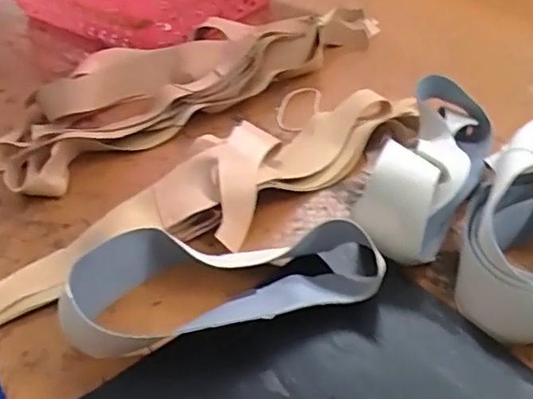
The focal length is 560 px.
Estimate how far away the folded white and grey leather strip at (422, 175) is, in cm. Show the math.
Edge pixels: (468, 95), (381, 252)
Real size ≈ 16.6 cm
Apparent size = √((468 - 381)² + (252 - 95)²) = 179 px
Depth = focal length × real size / apparent size = 560 × 16.6 / 179 = 51.9 cm
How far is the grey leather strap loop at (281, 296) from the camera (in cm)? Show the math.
Edge pixels: (58, 313), (370, 239)
Real size ≈ 26.1 cm
Apparent size = √((370 - 58)² + (313 - 239)²) = 321 px
Depth = focal length × real size / apparent size = 560 × 26.1 / 321 = 45.5 cm
